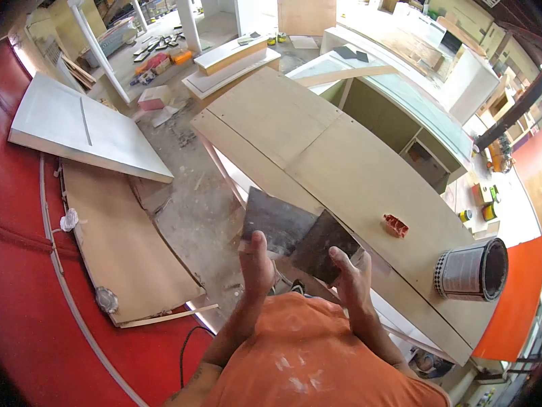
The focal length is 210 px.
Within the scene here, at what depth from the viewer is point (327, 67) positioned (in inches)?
65.13

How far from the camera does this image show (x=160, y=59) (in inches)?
106.13

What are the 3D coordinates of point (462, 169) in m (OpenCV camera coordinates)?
(1.877, -0.301, 1.354)

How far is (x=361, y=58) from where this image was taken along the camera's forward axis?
5.738ft

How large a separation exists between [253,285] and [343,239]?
16.8cm

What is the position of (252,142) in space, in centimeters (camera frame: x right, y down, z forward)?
(-5.5, -17.9, 58.7)

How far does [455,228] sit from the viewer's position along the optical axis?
47.4 cm

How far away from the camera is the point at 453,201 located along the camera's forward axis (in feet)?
7.12

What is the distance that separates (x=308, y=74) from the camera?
1649 millimetres

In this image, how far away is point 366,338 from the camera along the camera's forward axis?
30.6cm

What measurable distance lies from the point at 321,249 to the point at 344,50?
246.4 cm

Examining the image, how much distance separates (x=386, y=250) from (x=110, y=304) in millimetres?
1320

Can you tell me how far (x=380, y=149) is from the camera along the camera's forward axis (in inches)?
21.76

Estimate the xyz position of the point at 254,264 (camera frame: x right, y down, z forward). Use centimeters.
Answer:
(-2.7, 9.6, 31.8)

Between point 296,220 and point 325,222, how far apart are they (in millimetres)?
52

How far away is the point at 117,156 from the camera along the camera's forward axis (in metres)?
1.49
